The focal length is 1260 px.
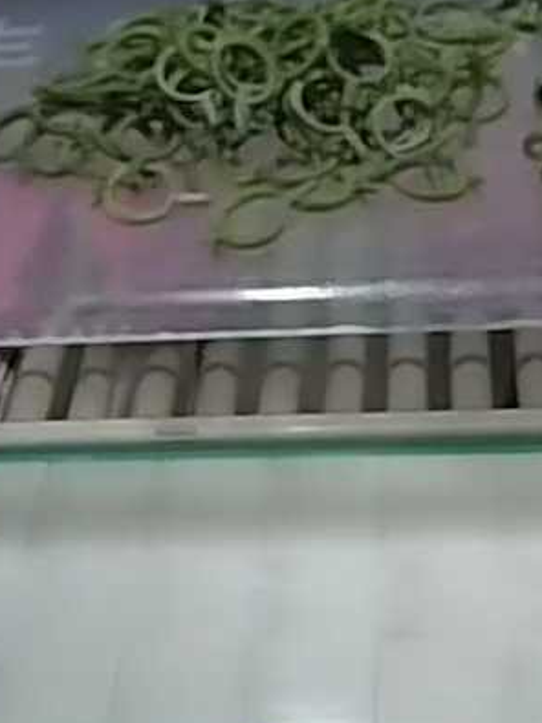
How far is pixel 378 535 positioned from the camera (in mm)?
401

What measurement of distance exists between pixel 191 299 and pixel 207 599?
0.098 metres

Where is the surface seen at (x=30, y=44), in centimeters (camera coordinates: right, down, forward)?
(-8.5, -11.3, 44.7)

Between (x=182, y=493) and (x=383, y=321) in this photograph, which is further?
(x=182, y=493)

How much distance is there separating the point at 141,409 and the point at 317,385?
6.5cm

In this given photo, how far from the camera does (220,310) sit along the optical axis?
35.8 cm

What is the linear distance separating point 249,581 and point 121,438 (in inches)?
3.18

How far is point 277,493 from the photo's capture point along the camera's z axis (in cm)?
41.9

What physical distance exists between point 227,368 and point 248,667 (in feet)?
0.422

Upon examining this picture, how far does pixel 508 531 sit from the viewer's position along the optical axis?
1.290ft

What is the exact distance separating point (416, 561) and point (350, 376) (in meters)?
0.090

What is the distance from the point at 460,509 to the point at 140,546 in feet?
0.340

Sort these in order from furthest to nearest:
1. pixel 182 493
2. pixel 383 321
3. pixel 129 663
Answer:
pixel 182 493, pixel 129 663, pixel 383 321

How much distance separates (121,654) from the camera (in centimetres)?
38.6

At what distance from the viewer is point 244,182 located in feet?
1.227

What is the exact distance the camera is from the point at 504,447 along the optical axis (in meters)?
0.421

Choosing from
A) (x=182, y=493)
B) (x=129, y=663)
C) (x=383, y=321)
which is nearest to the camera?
(x=383, y=321)

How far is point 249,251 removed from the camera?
36.2 centimetres

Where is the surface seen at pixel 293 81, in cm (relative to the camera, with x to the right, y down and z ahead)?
(0.7, -8.4, 37.3)

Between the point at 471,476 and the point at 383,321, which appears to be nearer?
the point at 383,321

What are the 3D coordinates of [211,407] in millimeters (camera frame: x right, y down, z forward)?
(-21, 16, 459)

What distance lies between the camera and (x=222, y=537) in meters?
0.410
